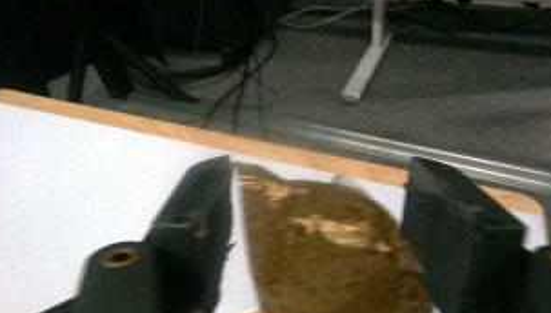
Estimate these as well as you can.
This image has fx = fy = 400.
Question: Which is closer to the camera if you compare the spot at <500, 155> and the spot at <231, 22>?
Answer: The spot at <500, 155>

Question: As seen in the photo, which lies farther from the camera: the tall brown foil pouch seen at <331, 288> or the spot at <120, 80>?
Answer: The spot at <120, 80>

